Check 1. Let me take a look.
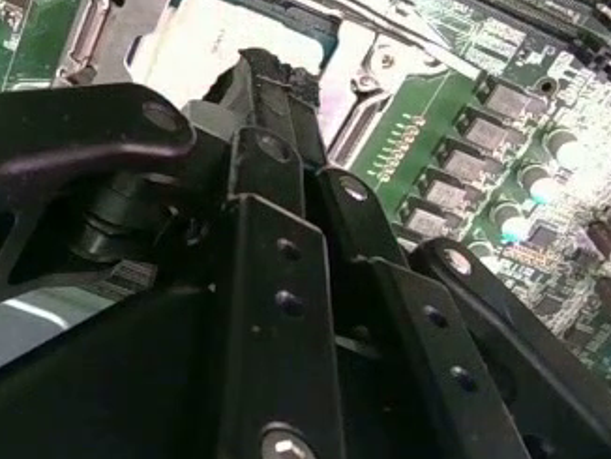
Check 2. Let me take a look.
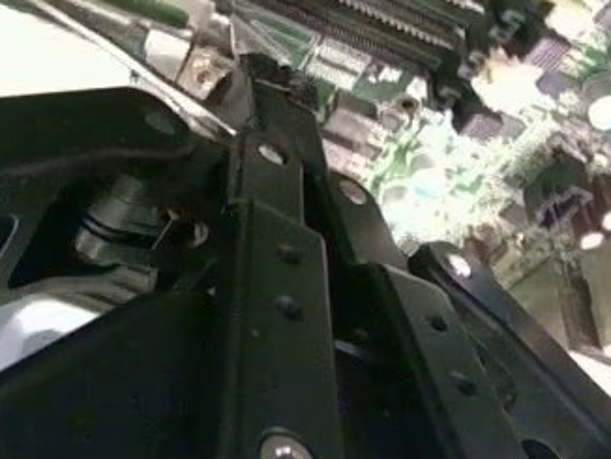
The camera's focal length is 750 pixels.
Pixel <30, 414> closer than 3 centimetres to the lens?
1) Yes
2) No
2)
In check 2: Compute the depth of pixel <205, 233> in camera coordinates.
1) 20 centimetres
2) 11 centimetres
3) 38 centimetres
2)
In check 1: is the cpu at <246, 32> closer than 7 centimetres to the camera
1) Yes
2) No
2)
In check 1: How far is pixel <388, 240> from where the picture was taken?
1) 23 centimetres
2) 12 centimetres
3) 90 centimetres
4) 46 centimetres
2)
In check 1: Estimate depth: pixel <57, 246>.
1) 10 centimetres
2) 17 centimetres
1)
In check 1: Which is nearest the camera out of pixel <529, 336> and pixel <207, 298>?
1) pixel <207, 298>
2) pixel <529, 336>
1)
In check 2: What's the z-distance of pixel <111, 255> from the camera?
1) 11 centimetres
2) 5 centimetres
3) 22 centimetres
1)
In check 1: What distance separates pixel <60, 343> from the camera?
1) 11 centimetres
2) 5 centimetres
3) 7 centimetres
3)
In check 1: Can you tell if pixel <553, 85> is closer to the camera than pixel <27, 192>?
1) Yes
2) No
2)
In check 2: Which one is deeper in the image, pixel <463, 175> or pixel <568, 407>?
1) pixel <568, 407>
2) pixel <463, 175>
2)
